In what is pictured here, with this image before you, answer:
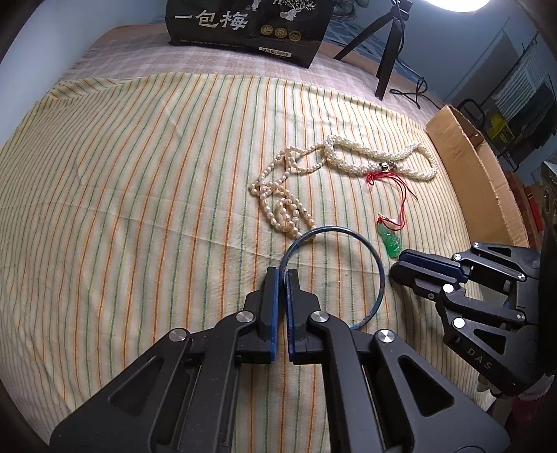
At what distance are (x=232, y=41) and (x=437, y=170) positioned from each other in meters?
0.333

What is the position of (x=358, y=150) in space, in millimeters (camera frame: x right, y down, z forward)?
(76, -66, 188)

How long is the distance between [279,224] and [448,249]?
0.185m

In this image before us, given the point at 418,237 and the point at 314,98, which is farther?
the point at 314,98

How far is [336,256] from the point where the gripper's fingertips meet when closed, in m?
0.041

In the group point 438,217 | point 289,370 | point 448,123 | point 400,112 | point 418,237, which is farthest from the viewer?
point 400,112

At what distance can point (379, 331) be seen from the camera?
68 mm

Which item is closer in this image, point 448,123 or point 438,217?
point 438,217

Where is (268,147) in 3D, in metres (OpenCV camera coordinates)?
(-0.008, -0.056, 0.162)

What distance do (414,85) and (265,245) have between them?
2.019 feet

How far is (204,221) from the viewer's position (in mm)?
125

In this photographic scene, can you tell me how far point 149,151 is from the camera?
0.434ft

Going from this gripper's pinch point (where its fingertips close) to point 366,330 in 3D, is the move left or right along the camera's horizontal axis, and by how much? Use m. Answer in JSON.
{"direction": "right", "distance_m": 0.058}

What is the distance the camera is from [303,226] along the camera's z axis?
5.60 inches

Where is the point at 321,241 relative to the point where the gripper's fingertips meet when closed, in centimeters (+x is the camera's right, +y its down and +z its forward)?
(2.9, -2.0, 1.0)

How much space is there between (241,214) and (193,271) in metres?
0.046

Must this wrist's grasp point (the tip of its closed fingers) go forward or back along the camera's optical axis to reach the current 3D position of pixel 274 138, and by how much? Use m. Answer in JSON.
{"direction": "forward", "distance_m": 0.038}

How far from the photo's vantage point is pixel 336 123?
20.0cm

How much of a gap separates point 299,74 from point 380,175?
17.4 cm

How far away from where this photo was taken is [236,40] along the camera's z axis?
0.218 metres

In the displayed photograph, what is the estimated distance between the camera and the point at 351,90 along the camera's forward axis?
0.827 ft

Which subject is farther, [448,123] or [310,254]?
[448,123]

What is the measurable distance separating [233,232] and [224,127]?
0.299 feet

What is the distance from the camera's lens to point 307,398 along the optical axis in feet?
0.313

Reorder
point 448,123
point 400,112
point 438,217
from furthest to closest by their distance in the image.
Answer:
point 400,112, point 448,123, point 438,217

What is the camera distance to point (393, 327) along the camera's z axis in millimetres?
125

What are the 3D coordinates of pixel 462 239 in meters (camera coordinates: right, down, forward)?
(0.222, 0.023, 0.188)
